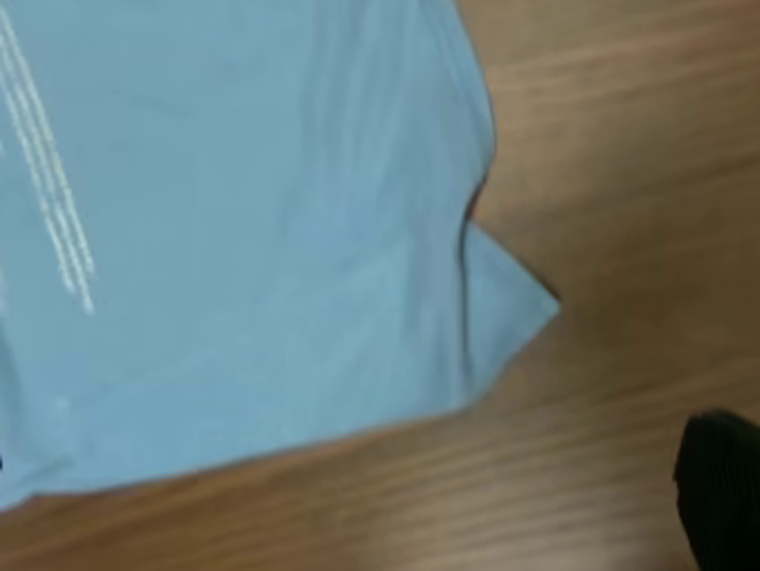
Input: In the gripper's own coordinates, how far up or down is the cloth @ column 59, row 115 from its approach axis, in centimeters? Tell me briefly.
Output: It's 7.2 centimeters down in the gripper's frame.
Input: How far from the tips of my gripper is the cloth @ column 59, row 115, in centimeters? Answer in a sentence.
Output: Measured at the fingertips, my distance to the cloth @ column 59, row 115 is 37.6 centimeters.
